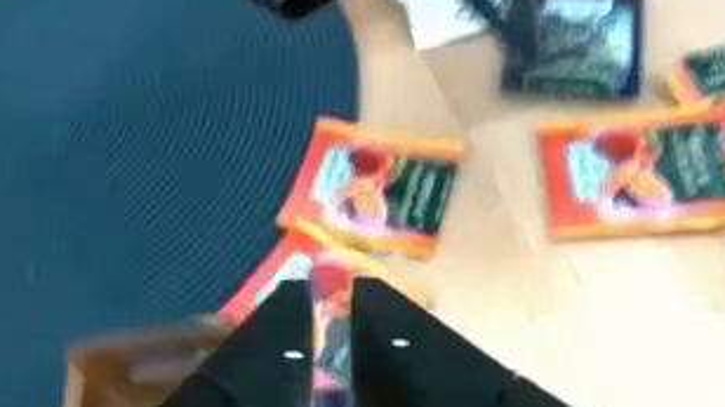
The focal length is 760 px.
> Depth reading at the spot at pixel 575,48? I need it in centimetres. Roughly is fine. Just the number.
40
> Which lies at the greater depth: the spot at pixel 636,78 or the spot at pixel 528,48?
spot at pixel 636,78
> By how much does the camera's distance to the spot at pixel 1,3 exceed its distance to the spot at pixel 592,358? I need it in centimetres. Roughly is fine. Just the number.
22
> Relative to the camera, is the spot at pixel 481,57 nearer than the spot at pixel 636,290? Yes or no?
No
